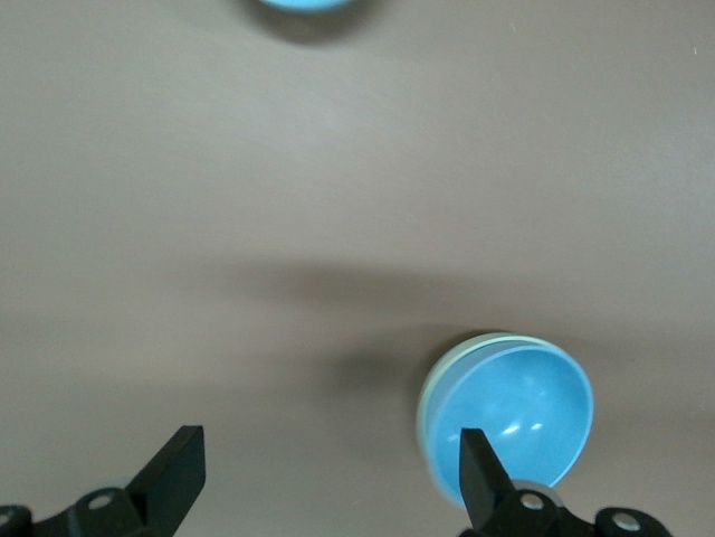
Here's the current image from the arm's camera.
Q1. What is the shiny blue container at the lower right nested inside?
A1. It is nested inside a pale green container.

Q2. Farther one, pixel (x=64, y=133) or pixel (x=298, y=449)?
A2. Pixel (x=298, y=449) is further.

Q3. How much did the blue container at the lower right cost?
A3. The photo can't show what it cost, so I can't tell.

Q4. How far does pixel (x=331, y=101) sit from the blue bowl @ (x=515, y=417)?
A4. ~29.5 centimeters

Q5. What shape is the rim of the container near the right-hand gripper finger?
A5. Round

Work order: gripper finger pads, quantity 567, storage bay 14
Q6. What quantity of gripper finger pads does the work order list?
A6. The work order lists a quantity of 567 gripper finger pads.

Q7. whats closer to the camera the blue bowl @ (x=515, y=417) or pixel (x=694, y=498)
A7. The blue bowl @ (x=515, y=417), by the look of it.

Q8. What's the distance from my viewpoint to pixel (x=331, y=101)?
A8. I'd say 32.6 centimeters.

